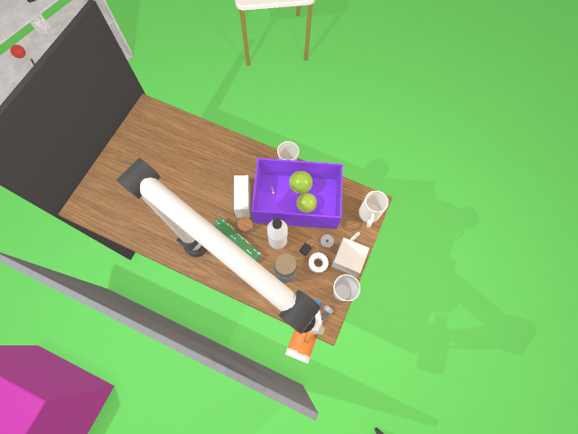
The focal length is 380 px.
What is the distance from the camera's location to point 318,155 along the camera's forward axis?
2261mm

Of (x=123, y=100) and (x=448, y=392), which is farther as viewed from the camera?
(x=448, y=392)

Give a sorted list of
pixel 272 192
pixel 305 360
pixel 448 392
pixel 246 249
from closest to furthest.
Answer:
pixel 305 360
pixel 246 249
pixel 272 192
pixel 448 392

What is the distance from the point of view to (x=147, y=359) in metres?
1.874

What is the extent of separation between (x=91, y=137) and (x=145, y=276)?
878mm

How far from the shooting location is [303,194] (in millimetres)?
1334

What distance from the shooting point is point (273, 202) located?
1.393 m

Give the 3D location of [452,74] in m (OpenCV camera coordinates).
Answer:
(1.070, -0.929, 2.470)

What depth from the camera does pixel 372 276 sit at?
6.653ft

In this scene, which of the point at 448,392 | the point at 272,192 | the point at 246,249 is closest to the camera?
the point at 246,249

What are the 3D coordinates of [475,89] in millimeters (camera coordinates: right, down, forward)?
(1199, -816, 2433)

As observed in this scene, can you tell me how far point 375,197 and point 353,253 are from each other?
225 millimetres

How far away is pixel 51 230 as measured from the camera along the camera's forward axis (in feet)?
6.831

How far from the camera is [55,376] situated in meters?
1.573

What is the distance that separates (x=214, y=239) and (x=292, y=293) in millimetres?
195

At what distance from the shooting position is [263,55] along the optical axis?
2.495 m

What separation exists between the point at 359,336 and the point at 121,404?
1201 millimetres

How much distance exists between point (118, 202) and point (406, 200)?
1522 millimetres

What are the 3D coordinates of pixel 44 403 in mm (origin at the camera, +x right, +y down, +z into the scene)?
(-838, 639, 1297)

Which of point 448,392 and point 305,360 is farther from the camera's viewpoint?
point 448,392

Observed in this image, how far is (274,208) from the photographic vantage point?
1385mm

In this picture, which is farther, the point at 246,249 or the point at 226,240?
the point at 246,249

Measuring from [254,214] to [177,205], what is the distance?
0.507 m
